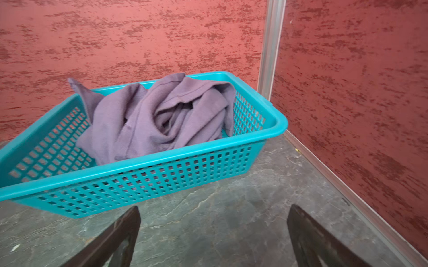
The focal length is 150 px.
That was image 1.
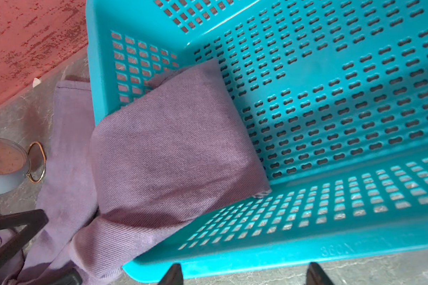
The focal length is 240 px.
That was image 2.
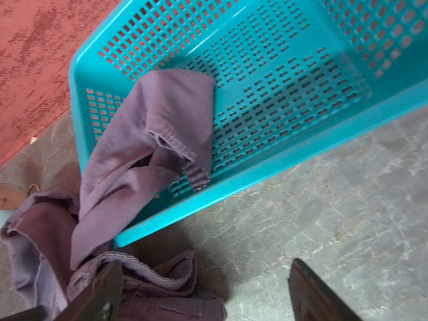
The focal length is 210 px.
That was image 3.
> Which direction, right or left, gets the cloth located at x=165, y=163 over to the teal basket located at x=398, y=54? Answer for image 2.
right
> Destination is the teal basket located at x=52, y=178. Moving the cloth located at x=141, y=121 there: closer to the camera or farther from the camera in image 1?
closer
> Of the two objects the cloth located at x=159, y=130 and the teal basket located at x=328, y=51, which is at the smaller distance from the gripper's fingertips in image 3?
cloth
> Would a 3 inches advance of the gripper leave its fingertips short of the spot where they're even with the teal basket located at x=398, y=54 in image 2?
Yep
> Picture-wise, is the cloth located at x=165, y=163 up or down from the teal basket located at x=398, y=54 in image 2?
down
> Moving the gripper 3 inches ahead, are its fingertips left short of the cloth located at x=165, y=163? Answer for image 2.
Yep
